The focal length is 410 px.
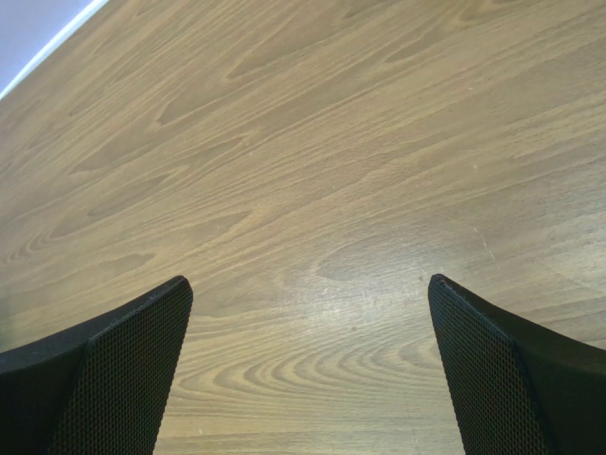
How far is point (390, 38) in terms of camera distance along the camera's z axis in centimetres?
31.0

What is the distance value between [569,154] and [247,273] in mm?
250

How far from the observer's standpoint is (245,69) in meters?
0.398

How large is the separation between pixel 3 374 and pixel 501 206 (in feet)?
0.810

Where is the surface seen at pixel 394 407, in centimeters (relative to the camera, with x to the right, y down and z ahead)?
(6.0, 11.7, 26.3)

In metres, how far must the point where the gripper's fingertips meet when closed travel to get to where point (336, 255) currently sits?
0.159

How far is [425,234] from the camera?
269mm

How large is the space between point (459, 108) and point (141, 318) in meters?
0.240

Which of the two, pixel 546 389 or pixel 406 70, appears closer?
pixel 546 389

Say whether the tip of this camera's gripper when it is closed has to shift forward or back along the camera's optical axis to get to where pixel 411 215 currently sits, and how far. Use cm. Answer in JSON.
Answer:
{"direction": "forward", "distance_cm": 12.8}

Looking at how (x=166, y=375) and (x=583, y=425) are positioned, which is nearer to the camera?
(x=583, y=425)

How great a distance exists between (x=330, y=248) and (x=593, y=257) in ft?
0.548

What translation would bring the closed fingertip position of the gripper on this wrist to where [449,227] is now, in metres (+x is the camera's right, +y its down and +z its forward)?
(0.092, -0.021, 0.112)

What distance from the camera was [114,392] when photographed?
9.8cm

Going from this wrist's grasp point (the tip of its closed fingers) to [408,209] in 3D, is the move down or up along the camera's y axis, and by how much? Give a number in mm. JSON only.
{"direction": "up", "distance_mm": 33}

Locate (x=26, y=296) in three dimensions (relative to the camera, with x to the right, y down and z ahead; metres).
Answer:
(-0.381, 0.095, 0.582)

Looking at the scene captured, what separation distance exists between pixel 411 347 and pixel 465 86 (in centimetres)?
17.6

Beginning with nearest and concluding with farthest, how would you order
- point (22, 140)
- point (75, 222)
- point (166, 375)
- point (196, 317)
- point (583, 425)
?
point (583, 425) < point (166, 375) < point (196, 317) < point (75, 222) < point (22, 140)

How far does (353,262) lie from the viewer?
0.975 feet

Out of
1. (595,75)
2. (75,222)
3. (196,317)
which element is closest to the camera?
(595,75)

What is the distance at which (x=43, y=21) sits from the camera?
0.642 meters

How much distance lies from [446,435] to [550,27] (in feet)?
0.841

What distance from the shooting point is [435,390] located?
9.84 inches

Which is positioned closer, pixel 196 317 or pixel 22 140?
pixel 196 317

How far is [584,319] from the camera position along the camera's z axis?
21.0cm

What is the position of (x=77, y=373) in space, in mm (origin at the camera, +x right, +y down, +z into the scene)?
(-45, 29, 84)

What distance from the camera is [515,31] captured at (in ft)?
0.839
